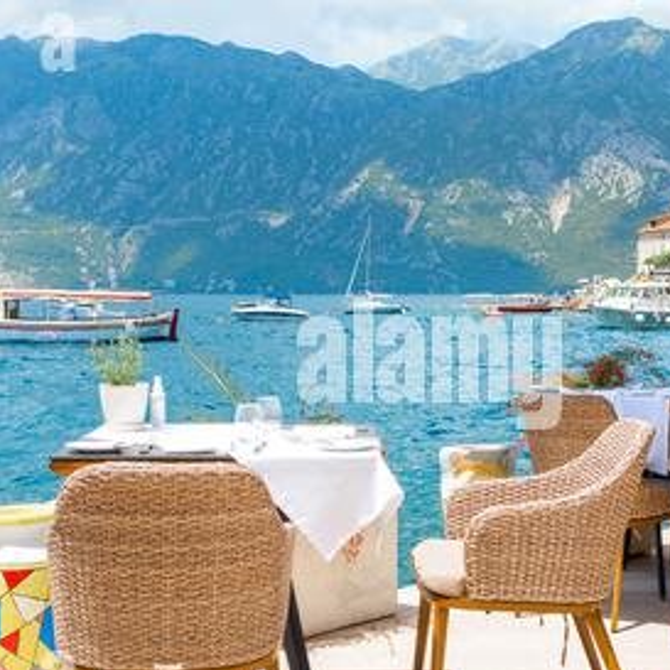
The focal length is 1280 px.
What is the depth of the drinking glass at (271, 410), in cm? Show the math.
Endpoints: (270, 394), (270, 425)
Physical size ≈ 7.6 cm
Size in the image = 425 - 394 = 31 px
Distance = focal length × physical size / size in the image = 1280 × 7.6 / 31 = 313.8 cm
